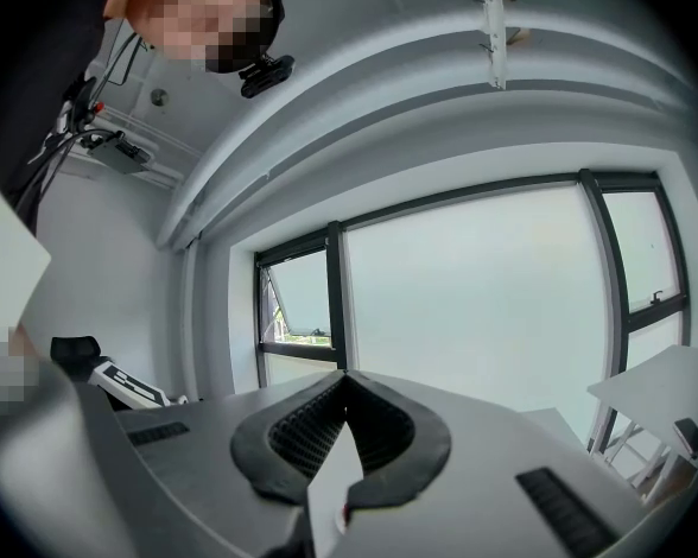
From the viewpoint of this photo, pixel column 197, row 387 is 137.6 cm away.
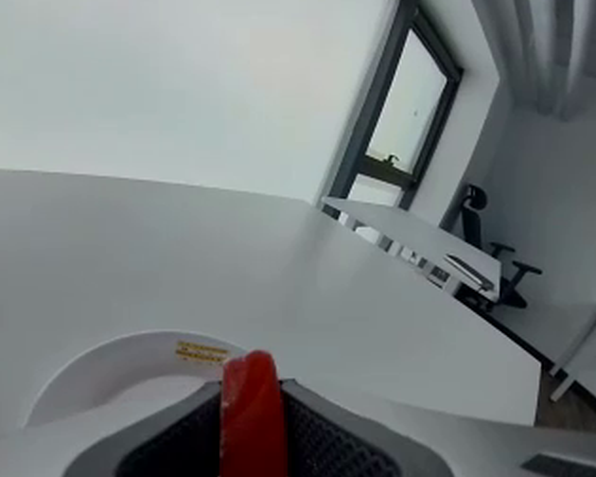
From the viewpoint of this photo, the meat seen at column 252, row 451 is 7.5 cm away.
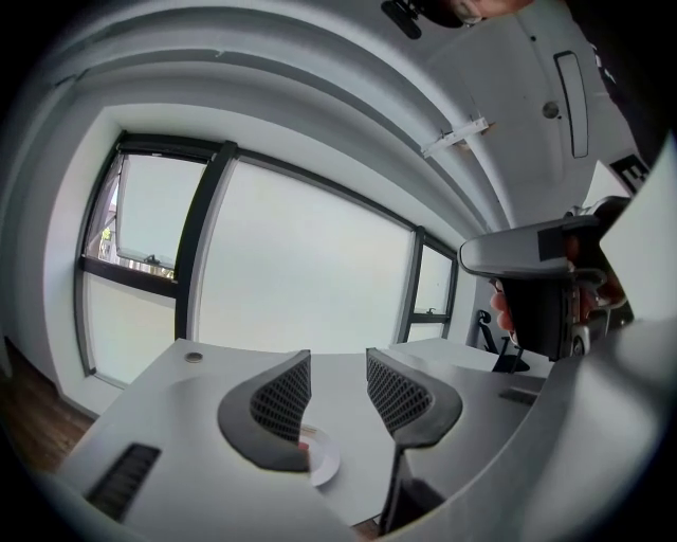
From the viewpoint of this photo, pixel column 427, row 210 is 107.7 cm away.
